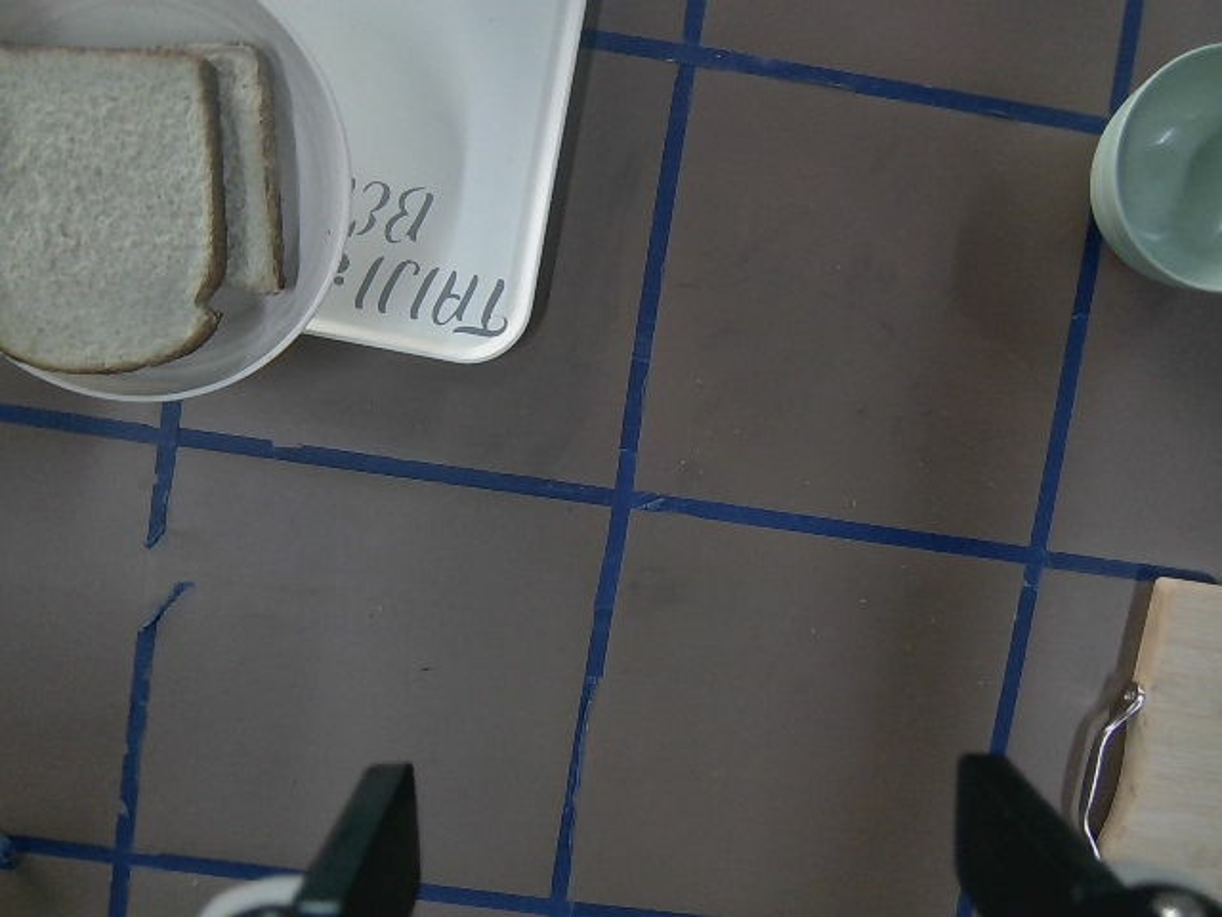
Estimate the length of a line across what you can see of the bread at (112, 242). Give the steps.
Actual span ≈ 13.0 cm
Edges: (112, 50), (112, 371)
Span in pixels = 371 - 50 = 321 px
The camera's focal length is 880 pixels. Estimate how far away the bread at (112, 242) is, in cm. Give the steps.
Distance from the camera = focal length * actual span / span in pixels = 880 * 13.0 / 321 = 35.6 cm
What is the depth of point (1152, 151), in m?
0.47
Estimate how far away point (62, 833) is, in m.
0.49
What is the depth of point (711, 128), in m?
0.47
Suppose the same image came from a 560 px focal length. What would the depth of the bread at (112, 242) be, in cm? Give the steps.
Distance from the camera = focal length * actual span / span in pixels = 560 * 13.0 / 321 = 22.7 cm
